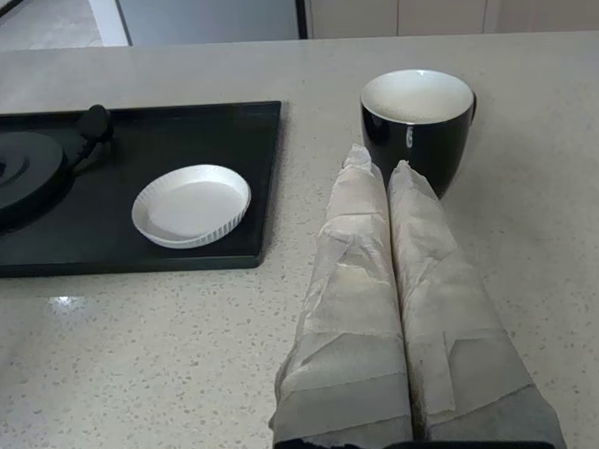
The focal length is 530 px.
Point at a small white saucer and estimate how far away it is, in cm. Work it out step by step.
Pixel: (190, 206)
Opposite edges: (135, 226), (248, 188)
Apparent size = sqrt((248 - 135)**2 + (226 - 188)**2) = 119 px
Real size ~ 9.6 cm
Depth = focal length * real size / apparent size = 530 * 9.6 / 119 = 42.8 cm
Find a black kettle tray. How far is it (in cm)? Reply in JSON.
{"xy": [80, 239], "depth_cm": 42.5}
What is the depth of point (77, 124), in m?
0.546
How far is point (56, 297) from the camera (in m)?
0.376
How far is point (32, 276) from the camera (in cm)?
38.8
